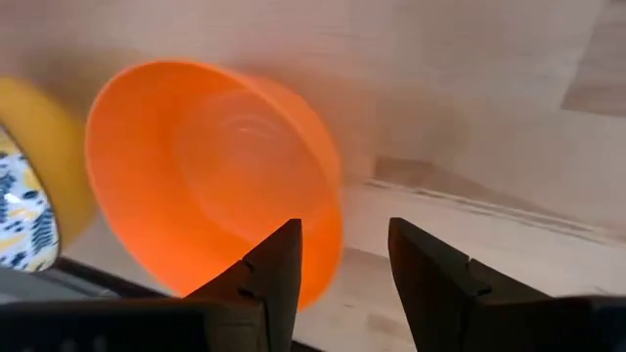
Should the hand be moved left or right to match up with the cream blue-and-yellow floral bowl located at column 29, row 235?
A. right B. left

B. left

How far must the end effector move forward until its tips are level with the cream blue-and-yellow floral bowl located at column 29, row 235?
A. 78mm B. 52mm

A. 78mm

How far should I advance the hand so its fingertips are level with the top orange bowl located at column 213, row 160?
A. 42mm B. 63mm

B. 63mm

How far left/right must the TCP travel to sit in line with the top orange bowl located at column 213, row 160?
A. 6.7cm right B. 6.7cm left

B. 6.7cm left

